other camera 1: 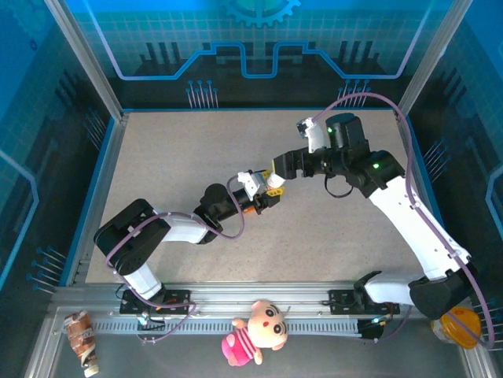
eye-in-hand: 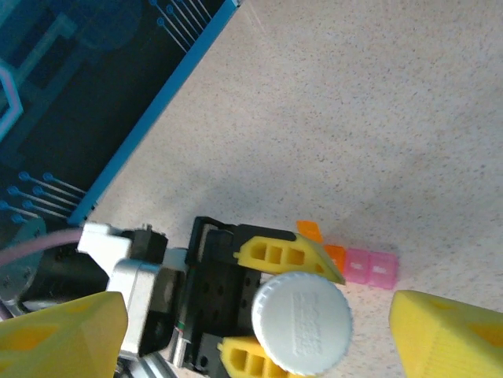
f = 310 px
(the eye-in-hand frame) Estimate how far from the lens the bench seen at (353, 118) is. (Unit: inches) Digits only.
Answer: 18.4
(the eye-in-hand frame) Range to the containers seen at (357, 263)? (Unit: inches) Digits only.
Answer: 14.2
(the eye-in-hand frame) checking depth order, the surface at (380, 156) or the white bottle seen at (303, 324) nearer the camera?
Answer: white bottle seen at (303, 324)
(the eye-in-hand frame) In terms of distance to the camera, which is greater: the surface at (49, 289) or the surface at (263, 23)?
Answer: surface at (263, 23)
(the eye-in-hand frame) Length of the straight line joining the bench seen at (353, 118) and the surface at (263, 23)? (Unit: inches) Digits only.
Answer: 13.8
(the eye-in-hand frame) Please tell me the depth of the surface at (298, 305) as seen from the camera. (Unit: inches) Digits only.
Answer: 5.2
